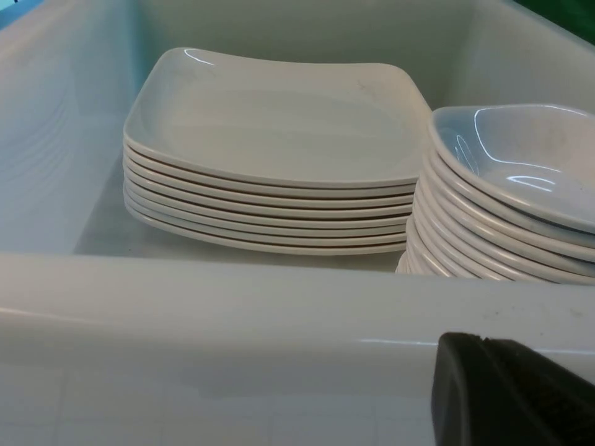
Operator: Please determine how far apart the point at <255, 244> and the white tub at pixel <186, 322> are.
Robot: 0.232 m
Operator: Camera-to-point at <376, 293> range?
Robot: 0.142 m
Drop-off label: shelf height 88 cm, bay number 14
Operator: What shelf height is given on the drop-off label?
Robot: 88 cm
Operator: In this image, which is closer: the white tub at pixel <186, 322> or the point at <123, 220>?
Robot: the white tub at pixel <186, 322>
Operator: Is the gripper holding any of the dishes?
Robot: No, none of the dishes are being held by the gripper.
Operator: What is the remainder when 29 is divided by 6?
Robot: The remainder is 5.
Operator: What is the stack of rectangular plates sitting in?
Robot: The stack of rectangular plates is sitting in a white tub.
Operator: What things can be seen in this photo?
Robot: There is a white tub, a stack of rectangular plates, a stack of round dishes, and part of a black object at the bottom right edge.
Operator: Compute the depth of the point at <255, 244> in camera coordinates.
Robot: 0.363 m
